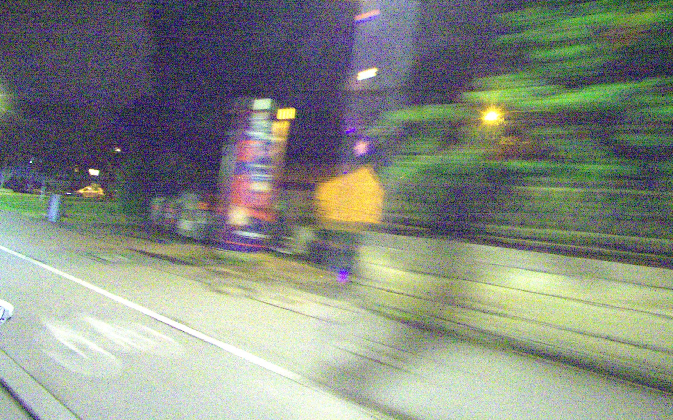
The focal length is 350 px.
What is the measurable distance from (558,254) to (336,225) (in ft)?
30.5

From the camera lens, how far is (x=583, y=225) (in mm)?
4739

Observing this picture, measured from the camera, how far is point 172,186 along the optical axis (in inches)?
705

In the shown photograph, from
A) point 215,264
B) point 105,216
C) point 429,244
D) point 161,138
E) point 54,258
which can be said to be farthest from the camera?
point 161,138

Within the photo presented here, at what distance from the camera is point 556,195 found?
478cm

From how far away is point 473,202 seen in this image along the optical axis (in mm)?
5379

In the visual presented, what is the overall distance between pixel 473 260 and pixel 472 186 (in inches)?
49.5

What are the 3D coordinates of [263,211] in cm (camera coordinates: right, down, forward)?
(-197, -19, 911)

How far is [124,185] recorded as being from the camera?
56.8 ft

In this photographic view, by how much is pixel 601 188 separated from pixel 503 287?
1945 millimetres

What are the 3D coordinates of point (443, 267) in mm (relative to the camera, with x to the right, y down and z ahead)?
(1623, 711, 5318)

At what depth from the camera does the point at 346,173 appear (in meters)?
15.3

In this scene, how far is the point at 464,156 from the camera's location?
4.72 meters

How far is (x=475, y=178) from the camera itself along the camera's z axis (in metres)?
5.38

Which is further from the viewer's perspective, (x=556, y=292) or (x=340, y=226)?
(x=340, y=226)

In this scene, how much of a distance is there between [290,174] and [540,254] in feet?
42.4

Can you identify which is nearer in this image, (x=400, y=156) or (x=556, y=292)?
(x=556, y=292)

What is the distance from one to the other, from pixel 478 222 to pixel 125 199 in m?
17.0

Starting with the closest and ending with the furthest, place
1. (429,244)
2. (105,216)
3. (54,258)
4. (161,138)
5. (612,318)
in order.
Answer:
(612,318), (429,244), (54,258), (105,216), (161,138)

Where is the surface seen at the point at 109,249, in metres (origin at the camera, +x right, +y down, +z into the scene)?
(-5.96, 0.75, 9.00)

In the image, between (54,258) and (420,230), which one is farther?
(54,258)

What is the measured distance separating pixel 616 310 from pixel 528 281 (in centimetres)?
98

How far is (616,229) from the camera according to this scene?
14.4ft
